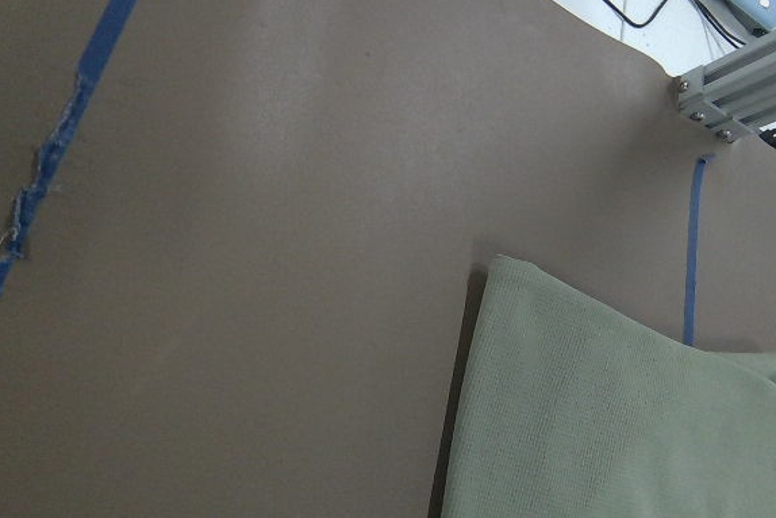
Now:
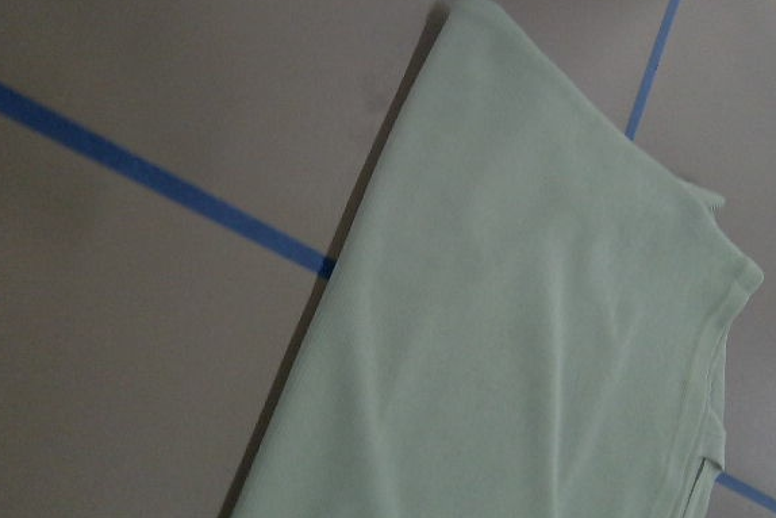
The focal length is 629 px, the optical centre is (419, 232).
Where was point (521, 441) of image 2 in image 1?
out of view
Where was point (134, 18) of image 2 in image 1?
[228, 482]
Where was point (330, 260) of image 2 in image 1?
out of view
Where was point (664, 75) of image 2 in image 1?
[703, 291]
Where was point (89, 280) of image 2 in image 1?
out of view
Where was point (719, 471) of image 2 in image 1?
out of view
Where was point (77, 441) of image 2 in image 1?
out of view
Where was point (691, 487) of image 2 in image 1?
out of view
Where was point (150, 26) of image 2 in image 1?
[243, 482]
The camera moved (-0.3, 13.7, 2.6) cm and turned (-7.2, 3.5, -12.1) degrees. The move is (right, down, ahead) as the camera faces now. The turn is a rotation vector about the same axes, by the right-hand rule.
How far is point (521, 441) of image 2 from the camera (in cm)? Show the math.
Same point in image 1: out of view, so can't triangulate
Depth by eye ≈ 35.6 cm
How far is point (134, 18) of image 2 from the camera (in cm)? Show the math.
Same point in image 1: (228, 482)
Lens distortion: small
Corrected for the turn = (228, 482) rotated by (7.2, -3.5, 12.1) degrees = (154, 351)
Parallax in y = 351 - 18 = 333 px
Pixels from centre = 351 - 232 = 119 px
Depth = (focal length × move down - pixels from centre × move ahead) / parallax = (629 × 13.7 - 119 × 2.6) / 333 = (8617.3 - 309.4) / 333 = 8307.9 / 333 = 24.9 cm
